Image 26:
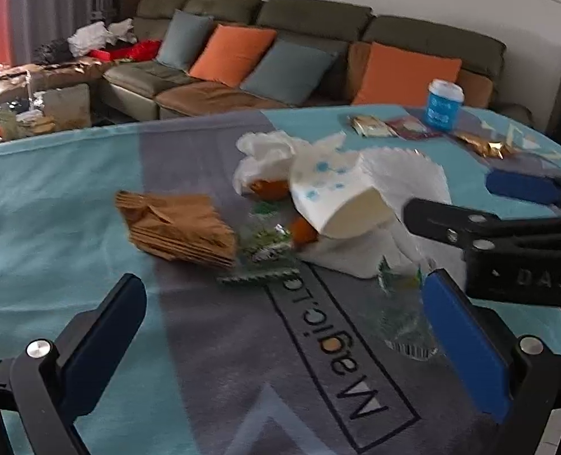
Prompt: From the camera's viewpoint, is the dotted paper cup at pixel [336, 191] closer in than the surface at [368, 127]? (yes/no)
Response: Yes

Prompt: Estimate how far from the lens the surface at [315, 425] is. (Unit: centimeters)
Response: The range from the camera to the surface at [315, 425] is 14.2 cm.

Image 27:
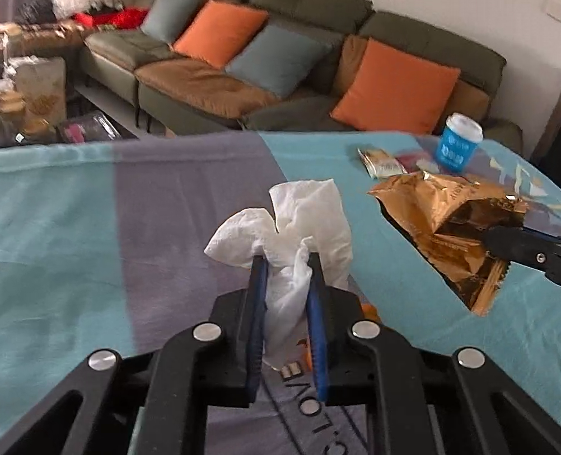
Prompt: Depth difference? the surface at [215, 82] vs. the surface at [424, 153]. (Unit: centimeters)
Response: The surface at [215, 82] sits deeper in the scene than the surface at [424, 153], by 92.6 cm.

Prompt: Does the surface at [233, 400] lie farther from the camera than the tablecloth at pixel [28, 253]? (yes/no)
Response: No

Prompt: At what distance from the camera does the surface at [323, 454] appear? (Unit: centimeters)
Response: From where the picture was taken, the surface at [323, 454] is about 15.5 cm away.

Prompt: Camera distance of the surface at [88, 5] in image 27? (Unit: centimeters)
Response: The surface at [88, 5] in image 27 appears at a camera distance of 194.4 cm.

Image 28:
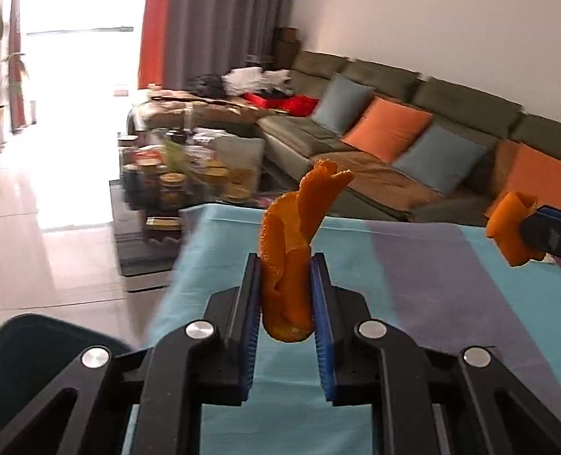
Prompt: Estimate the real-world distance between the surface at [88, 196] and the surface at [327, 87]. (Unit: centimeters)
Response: In the real scene, the surface at [88, 196] and the surface at [327, 87] are separated by 193.3 cm, point to point.

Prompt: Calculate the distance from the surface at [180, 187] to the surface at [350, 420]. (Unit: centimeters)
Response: The distance of the surface at [180, 187] from the surface at [350, 420] is about 95.4 cm.

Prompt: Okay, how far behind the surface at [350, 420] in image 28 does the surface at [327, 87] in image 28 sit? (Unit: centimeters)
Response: The surface at [327, 87] in image 28 is farther from the camera than the surface at [350, 420] in image 28 by 231.2 cm.

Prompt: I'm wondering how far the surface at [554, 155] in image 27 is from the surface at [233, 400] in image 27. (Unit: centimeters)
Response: A straight line from the surface at [233, 400] in image 27 to the surface at [554, 155] in image 27 would be 162.4 cm long.

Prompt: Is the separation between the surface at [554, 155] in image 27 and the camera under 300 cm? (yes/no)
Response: Yes

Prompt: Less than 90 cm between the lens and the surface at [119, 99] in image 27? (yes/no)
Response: No

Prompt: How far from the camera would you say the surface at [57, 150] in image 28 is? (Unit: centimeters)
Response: The surface at [57, 150] in image 28 lies at roughly 244.8 cm from the camera.

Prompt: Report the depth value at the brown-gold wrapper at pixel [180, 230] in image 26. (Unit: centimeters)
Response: The brown-gold wrapper at pixel [180, 230] in image 26 lies at roughly 19.5 cm from the camera.

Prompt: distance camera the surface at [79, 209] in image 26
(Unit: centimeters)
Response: The picture puts the surface at [79, 209] in image 26 at a depth of 24.9 cm.

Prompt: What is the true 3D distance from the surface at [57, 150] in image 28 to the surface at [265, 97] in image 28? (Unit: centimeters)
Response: Straight-line distance, the surface at [57, 150] in image 28 to the surface at [265, 97] in image 28: 188.4 cm.

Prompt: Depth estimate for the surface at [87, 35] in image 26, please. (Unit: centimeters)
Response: Measured from the camera, the surface at [87, 35] in image 26 is 221.8 cm away.

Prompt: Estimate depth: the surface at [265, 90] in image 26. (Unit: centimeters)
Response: The picture puts the surface at [265, 90] in image 26 at a depth of 157.5 cm.

